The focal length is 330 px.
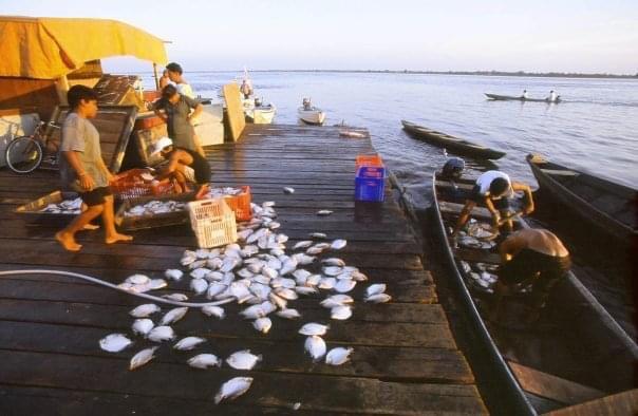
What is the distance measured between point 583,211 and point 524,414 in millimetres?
8051

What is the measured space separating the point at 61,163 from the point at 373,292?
407cm

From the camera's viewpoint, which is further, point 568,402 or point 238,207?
point 238,207

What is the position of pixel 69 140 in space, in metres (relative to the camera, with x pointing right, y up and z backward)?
(-2.93, 0.79, -3.84)

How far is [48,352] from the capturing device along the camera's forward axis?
2.65 metres

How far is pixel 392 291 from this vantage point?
3473 mm

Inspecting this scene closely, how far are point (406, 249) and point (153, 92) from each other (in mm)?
14783

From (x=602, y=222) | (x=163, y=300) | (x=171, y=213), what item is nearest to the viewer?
(x=163, y=300)

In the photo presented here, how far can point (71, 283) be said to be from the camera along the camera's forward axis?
3.54m

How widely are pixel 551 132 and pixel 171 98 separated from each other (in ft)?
105

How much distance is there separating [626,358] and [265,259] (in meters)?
4.36

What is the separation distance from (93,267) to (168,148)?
302 centimetres

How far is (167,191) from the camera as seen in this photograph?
240 inches

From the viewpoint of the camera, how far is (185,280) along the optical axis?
144 inches

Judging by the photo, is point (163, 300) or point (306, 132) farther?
point (306, 132)

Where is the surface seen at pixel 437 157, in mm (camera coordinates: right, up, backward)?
(6953, 2936, -19156)

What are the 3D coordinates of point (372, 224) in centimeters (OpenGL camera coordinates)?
(83, -25, -509)

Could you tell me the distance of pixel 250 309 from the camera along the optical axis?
312cm

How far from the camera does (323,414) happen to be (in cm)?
220

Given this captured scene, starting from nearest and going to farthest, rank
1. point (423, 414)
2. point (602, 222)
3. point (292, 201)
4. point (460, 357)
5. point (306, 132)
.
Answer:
point (423, 414) < point (460, 357) < point (292, 201) < point (602, 222) < point (306, 132)

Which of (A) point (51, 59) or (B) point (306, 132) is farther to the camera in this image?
(B) point (306, 132)

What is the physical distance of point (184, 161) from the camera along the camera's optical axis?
5.98 meters

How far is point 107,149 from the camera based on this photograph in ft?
22.0
